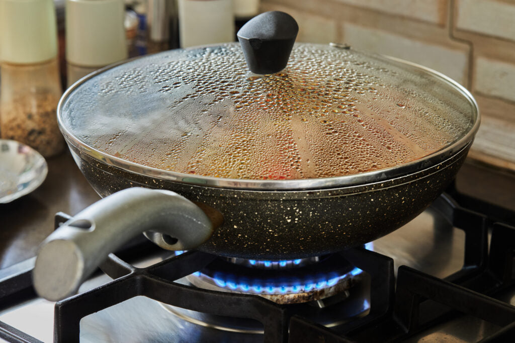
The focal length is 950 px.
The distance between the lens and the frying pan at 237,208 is 60.5 centimeters.
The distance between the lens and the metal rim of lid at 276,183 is 59.1 centimeters.
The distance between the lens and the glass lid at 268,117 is 64.9 centimeters.
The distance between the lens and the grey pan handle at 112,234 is 53.6 centimeters.
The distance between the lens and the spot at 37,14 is 94.8 centimeters.
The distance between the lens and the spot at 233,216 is 61.0 centimeters.
